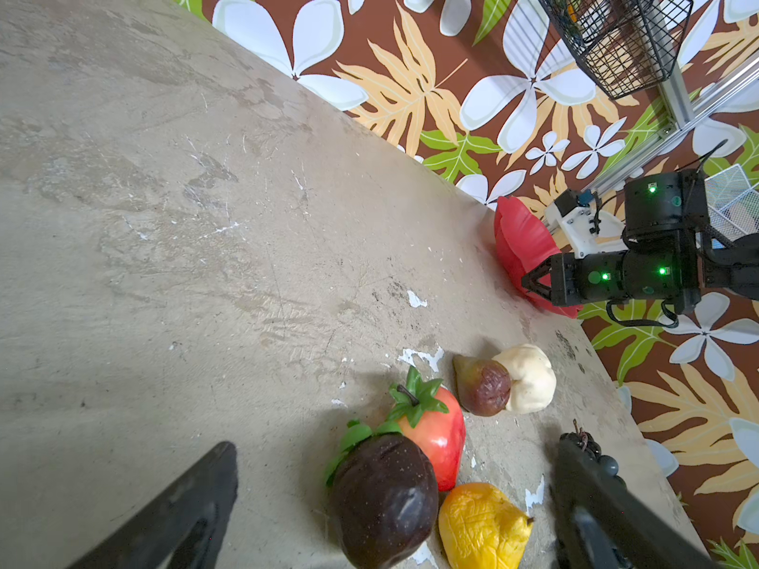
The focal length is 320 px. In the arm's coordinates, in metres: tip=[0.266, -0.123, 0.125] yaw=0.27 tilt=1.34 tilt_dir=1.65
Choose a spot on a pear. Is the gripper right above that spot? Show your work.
Pear: pixel (483, 378)
Spot straight below the gripper: (244, 538)
Error right in the image ≈ 0.163 m
Error up in the image ≈ 0.119 m
Image right, in the arm's axes = (cos(yaw), sin(yaw)) = (cos(0.27), sin(0.27)) = (0.964, 0.267)
Image up, in the arm's axes = (-sin(yaw), cos(yaw)) = (-0.267, 0.964)
Move = error right × image right + error up × image up = 0.163 × (0.964, 0.267) + 0.119 × (-0.267, 0.964) = (0.125, 0.158) m
Goal = tip + move = (0.266, -0.123) + (0.125, 0.158) = (0.391, 0.035) m
Distance to move = √(0.125² + 0.158²) = 0.201 m
Lined up (within 0.02 m)? 0.201 ≥ 0.02, so no
